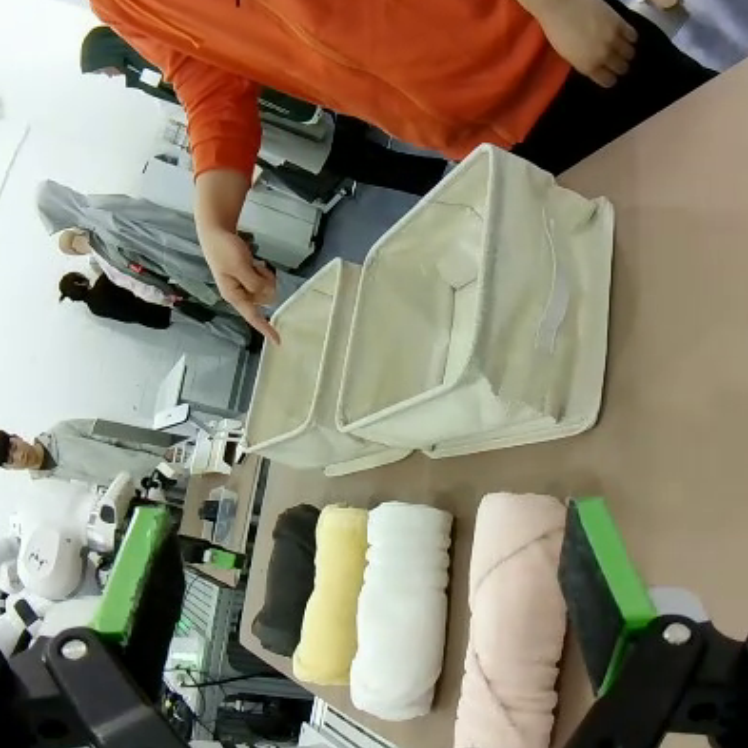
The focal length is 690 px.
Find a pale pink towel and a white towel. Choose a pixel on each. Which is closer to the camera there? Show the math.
Pale pink towel: at (516, 638), depth ~ 46.6 cm
White towel: at (402, 606), depth ~ 61.0 cm
Depths: 46.6 < 61.0
Closer to the camera: pale pink towel
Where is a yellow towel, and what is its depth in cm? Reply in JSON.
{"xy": [326, 649], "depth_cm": 72.4}
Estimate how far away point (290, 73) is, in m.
0.853
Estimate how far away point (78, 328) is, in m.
5.259
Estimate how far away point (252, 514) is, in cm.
212.1
